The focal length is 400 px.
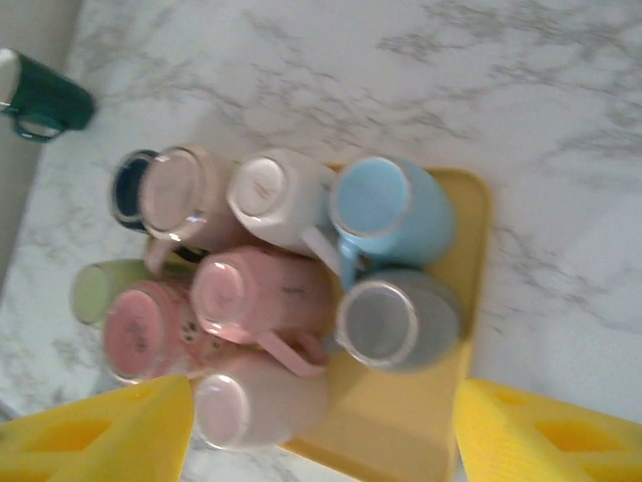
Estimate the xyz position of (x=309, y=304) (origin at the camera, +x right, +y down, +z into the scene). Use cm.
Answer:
(-0.9, 5.0, 33.0)

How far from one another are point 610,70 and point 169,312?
0.389m

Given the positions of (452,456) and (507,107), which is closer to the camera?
(452,456)

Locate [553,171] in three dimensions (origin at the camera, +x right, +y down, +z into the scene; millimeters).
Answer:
(183, -57, 308)

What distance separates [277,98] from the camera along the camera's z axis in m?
0.440

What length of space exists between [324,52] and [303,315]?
0.926ft

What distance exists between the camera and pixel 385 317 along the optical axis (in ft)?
0.797

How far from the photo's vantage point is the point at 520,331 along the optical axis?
301 mm

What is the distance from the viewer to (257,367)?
30.8cm

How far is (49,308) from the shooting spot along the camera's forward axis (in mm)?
565

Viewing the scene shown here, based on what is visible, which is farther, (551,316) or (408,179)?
(551,316)

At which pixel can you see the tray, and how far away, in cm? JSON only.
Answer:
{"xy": [401, 412], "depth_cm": 32.7}

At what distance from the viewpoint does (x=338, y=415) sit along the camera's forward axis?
0.351 metres

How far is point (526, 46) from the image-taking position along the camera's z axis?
0.331m

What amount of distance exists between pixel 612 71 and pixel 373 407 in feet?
1.076

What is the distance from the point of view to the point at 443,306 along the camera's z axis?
0.889 feet

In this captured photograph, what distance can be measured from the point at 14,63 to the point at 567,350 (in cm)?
67.0

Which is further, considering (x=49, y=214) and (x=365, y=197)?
(x=49, y=214)
